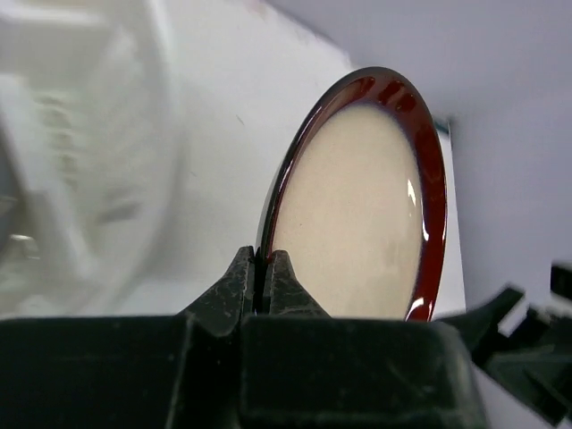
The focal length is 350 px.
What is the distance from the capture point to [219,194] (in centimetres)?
42.5

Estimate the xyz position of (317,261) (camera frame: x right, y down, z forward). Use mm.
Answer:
(20, 23, 182)

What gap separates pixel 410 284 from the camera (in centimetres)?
25.7

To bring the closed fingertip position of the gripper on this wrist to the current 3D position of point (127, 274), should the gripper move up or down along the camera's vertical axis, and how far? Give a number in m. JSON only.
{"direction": "down", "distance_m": 0.040}

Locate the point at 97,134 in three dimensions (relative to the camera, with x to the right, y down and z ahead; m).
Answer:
(-0.181, -0.083, 0.348)

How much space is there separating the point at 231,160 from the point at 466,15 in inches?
18.63

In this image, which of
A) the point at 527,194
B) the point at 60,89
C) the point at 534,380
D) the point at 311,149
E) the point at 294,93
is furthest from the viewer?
the point at 527,194

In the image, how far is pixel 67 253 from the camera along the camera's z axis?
12.57 inches

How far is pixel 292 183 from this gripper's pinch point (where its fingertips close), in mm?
38

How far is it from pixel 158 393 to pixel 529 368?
14.29 inches

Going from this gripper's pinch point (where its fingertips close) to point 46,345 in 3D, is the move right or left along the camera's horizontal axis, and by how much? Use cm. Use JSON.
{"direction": "left", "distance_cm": 1.6}

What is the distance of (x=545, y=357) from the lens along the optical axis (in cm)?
29.4

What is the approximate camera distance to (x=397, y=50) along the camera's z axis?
66.5cm

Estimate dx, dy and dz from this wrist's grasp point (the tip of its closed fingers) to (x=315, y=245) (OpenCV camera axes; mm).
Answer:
(24, -3, 30)

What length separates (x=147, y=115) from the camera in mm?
382

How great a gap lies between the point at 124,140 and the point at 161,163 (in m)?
0.04

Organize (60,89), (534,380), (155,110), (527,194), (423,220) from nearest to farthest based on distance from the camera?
(423,220) → (534,380) → (60,89) → (155,110) → (527,194)

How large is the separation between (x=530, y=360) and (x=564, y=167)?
1.912ft

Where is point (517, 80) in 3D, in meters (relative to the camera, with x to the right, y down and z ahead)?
(0.517, -0.297, 0.752)

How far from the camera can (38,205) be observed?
12.04 inches

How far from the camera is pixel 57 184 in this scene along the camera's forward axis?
1.043ft

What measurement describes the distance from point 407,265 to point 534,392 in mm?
174

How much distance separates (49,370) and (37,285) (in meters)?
0.34

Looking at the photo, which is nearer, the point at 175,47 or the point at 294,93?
the point at 175,47

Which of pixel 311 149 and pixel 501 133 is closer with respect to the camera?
pixel 311 149

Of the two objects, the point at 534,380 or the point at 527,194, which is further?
the point at 527,194

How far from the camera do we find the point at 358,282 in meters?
0.21
